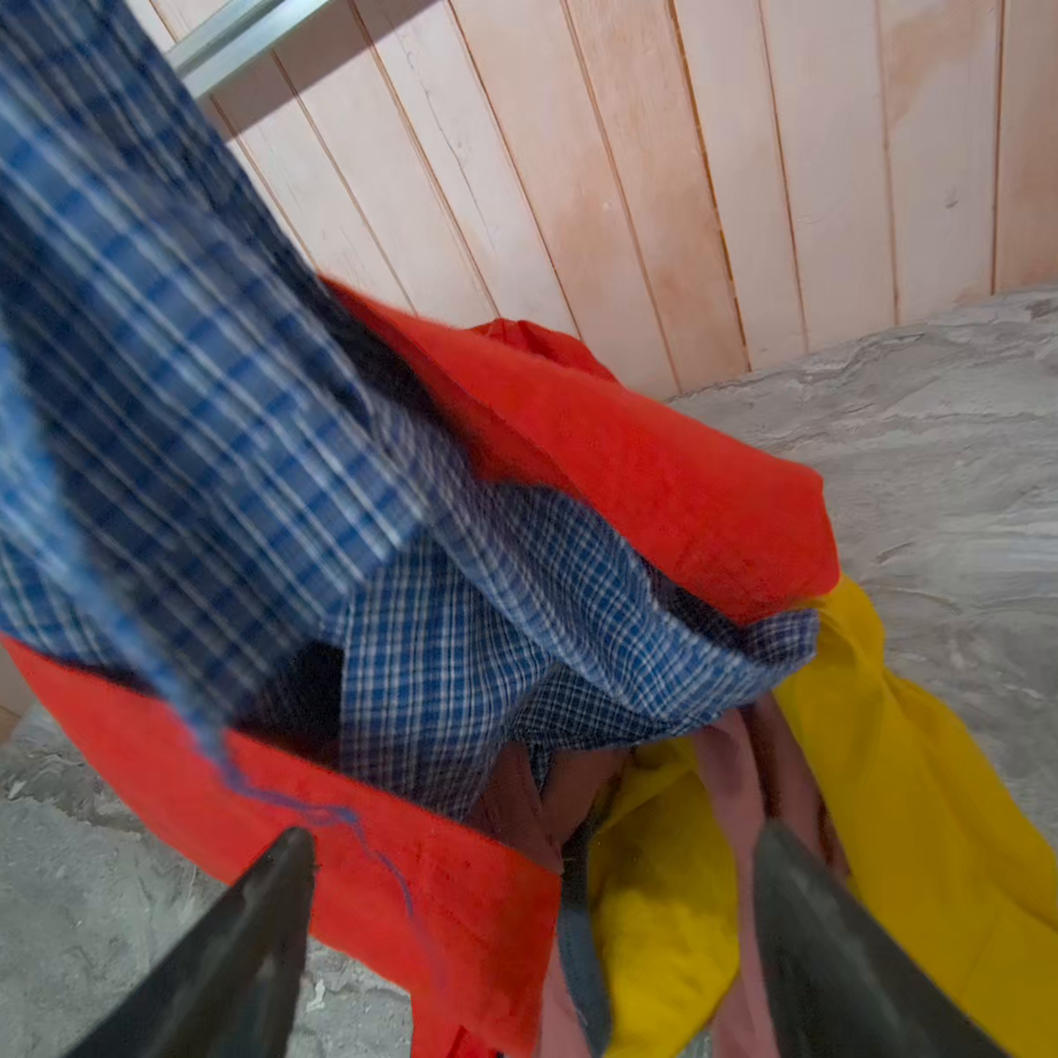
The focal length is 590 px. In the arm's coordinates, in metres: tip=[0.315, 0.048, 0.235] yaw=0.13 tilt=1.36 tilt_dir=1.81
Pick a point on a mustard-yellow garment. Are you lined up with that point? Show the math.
Mustard-yellow garment: pixel (956, 872)
Going straight down, the gripper lands: below the picture
Offset right in the picture ≈ 0.080 m
Offset up in the picture ≈ 0.037 m
Picture right, in the arm's axes = (cos(yaw), sin(yaw)) = (cos(0.13), sin(0.13)) = (0.992, 0.130)
Picture up, in the arm's axes = (-sin(yaw), cos(yaw)) = (-0.130, 0.992)
Move = offset right × picture right + offset up × picture up = 0.080 × (0.992, 0.130) + 0.037 × (-0.130, 0.992) = (0.075, 0.047) m
New position = tip + move = (0.315, 0.048) + (0.075, 0.047) = (0.390, 0.095) m
Length of the move = √(0.075² + 0.047²) = 0.089 m
Lined up (within 0.02 m)? 0.089 ≥ 0.02, so no
